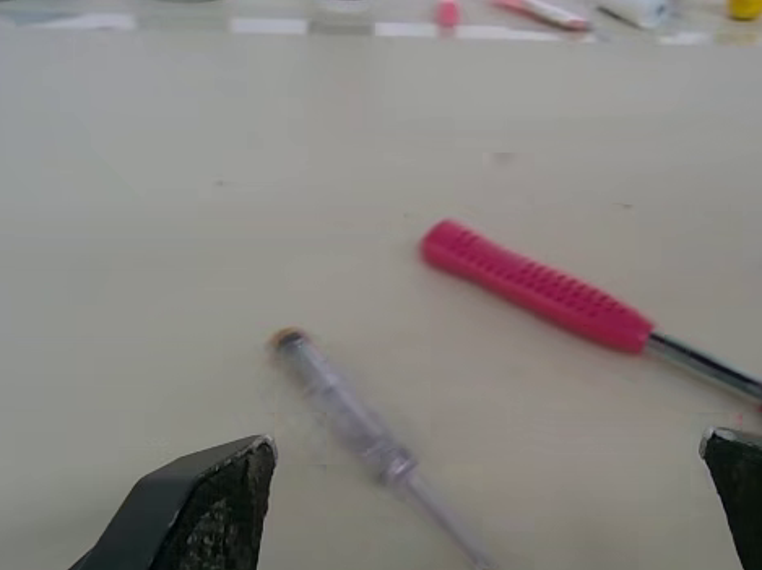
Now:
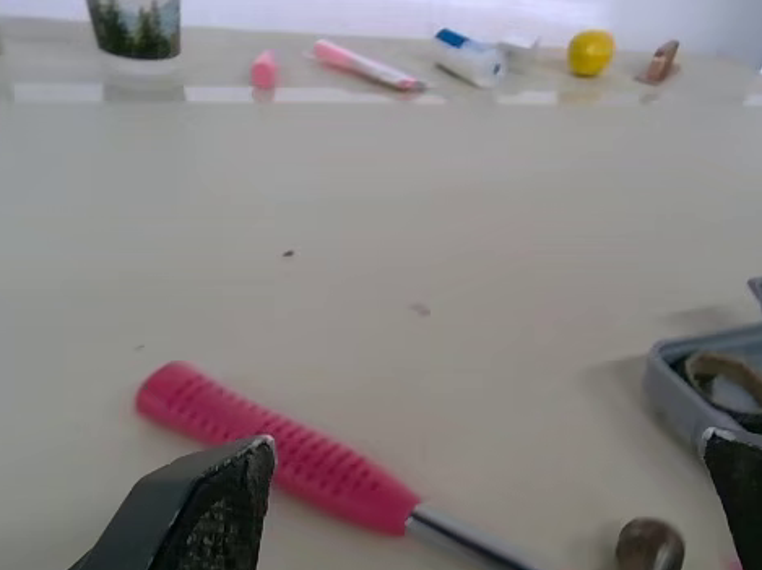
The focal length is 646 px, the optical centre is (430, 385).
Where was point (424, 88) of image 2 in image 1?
[591, 28]
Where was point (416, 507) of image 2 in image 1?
[653, 330]
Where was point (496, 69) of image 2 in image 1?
[660, 10]
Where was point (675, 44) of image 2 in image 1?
out of view
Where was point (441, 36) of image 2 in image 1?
out of view
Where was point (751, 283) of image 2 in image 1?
out of view
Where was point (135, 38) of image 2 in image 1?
out of view
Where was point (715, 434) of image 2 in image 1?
on the gripper
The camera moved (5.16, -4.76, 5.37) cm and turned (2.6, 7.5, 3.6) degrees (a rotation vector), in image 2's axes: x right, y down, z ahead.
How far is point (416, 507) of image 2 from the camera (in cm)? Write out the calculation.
Same point in image 1: (653, 330)
Lens distortion: small
Corrected for the turn = (653, 330) rotated by (-2.6, -7.5, -3.6) degrees = (559, 350)
Shift in y = 350 − 507 = -157 px
Pixels from centre = 350 − 385 = -35 px
Depth = (focal length × move down − pixels from centre × move ahead) ÷ shift = (646 × (-4.76) − (-35) × 5.37) ÷ (-157) = (-3074.96 − (-187.95)) ÷ (-157) = -2887.01 ÷ (-157) = 18.4 cm
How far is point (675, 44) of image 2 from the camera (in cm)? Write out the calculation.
Same point in image 1: out of view, so can't triangulate
Depth ≈ 78.5 cm
